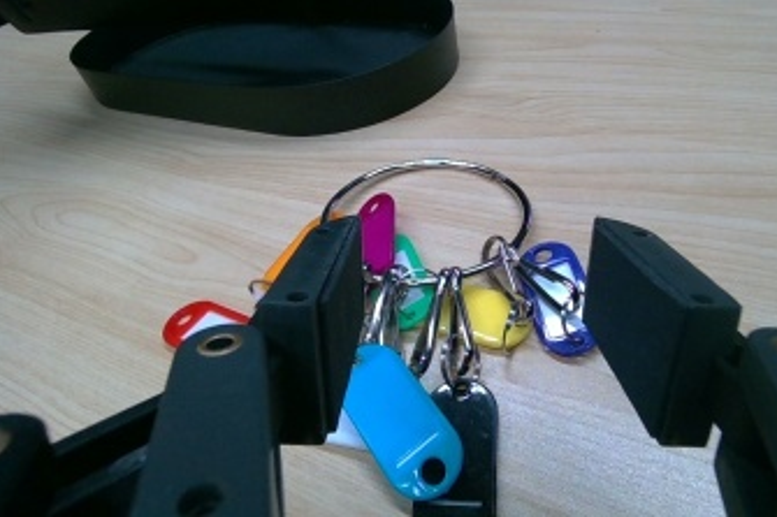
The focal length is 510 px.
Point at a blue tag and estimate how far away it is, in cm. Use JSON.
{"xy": [409, 437], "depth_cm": 13.5}
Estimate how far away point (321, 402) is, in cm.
7.5
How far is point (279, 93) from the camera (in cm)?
26.3
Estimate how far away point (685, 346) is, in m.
0.073
